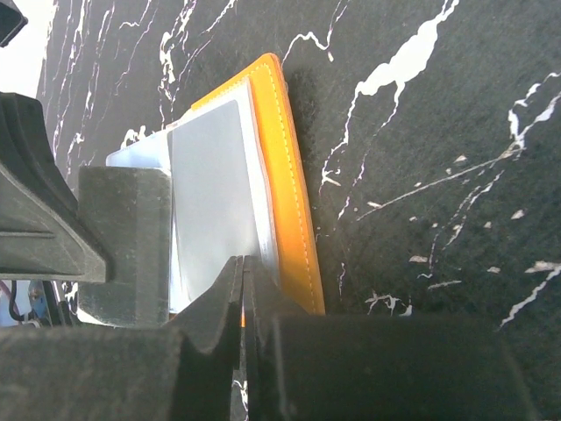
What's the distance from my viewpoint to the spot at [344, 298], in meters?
roughly 0.131 m
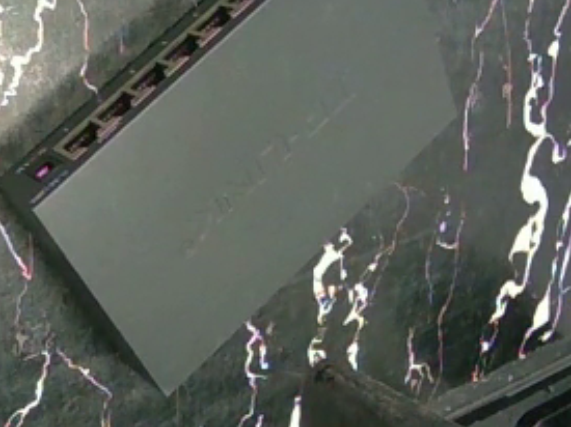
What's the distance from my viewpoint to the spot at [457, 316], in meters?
roughly 0.481 m
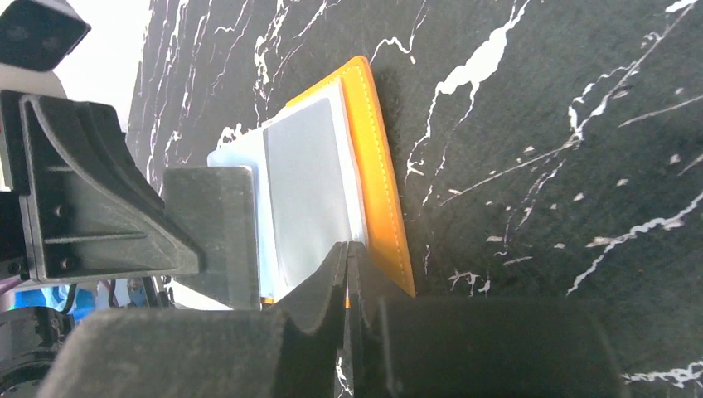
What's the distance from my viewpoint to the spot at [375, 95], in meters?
roughly 0.145 m
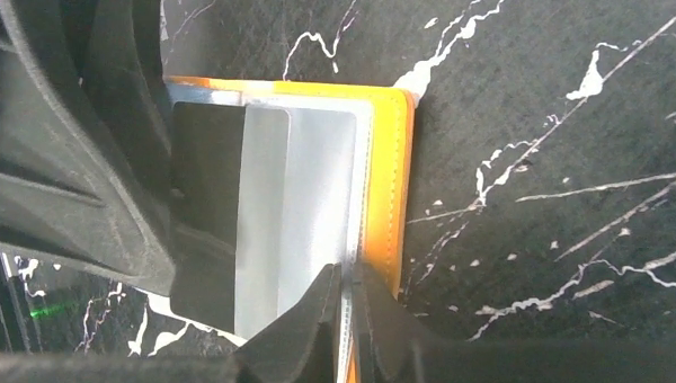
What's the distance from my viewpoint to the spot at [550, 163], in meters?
roughly 0.117 m
